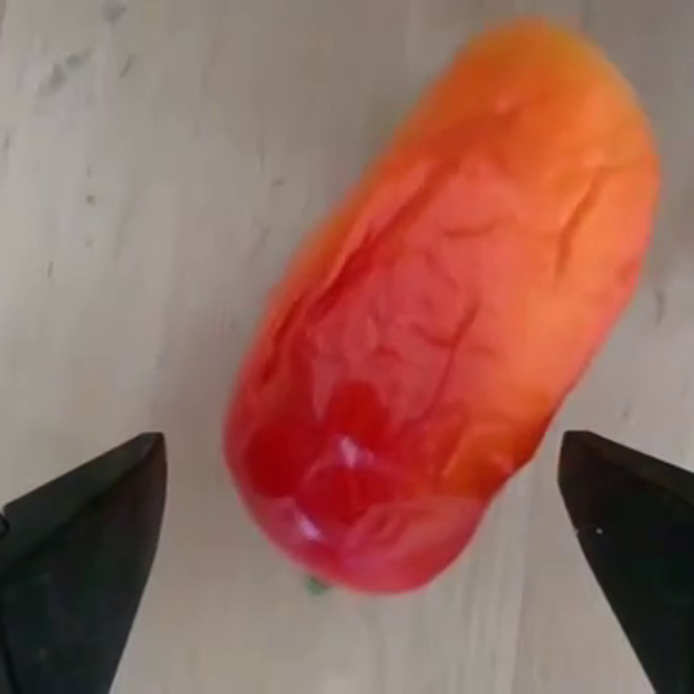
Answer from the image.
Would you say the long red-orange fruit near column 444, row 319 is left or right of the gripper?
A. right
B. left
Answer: A.
